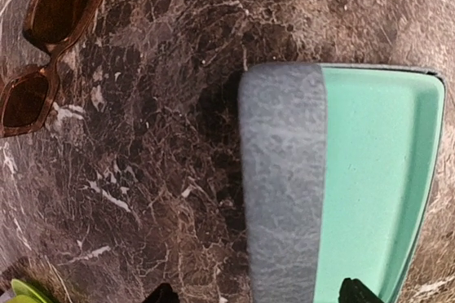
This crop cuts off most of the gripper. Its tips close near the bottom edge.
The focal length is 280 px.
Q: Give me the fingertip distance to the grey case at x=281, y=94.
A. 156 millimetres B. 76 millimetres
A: B.
